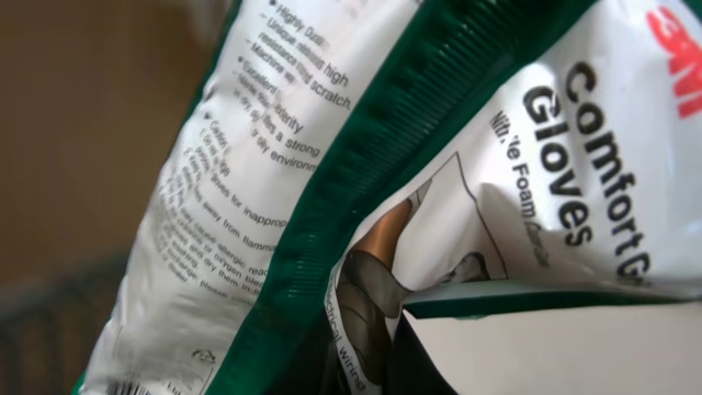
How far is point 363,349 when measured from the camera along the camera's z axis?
80 mm

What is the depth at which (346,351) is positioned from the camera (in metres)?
0.079

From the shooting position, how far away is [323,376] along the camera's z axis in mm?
63
